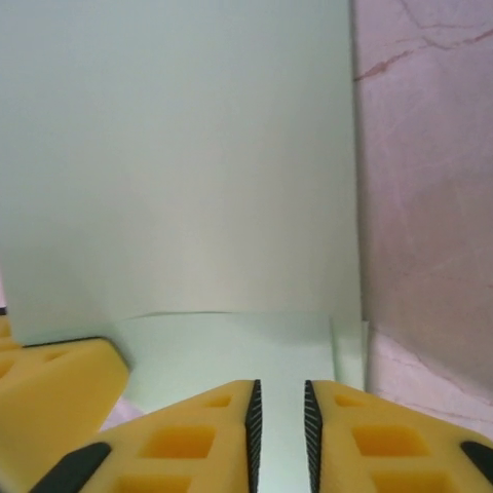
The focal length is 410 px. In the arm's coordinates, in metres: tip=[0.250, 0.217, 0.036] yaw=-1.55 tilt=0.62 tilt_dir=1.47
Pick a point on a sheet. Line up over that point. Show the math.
Sheet: pixel (168, 164)
Spot straight below the gripper: (325, 355)
Gap right in the image ≈ -0.038 m
Gap up in the image ≈ 0.050 m
Image right, in the arm's axes = (cos(yaw), sin(yaw)) = (cos(-1.55), sin(-1.55)) = (0.021, -1.000)
Image up, in the arm's axes = (-sin(yaw), cos(yaw)) = (1.000, 0.021)
Move = gap right · image right + gap up · image up = -0.038 · (0.021, -1.000) + 0.050 · (1.000, 0.021) = (0.049, 0.039) m
New position = tip + move = (0.250, 0.217) + (0.049, 0.039) = (0.299, 0.256) m
Distance to move = √(0.049² + 0.039²) = 0.063 m
Lined up to begin with (within 0.02 m)? 0.063 ≥ 0.02, so no
